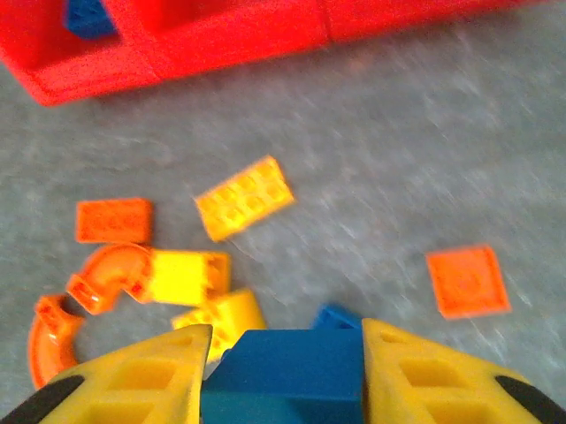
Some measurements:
From the camera's view, to catch the yellow block at column 184, row 276 before it topples sideways into the blue brick at column 283, row 384, put the support on its right or left side?
right
Assuming the lens faces north, is the yellow block at column 184, row 276 east or west of the blue brick at column 283, row 384?
west
Because of the flat orange plate at column 112, row 220, which side of the frame is the safe lane, right or left?
right
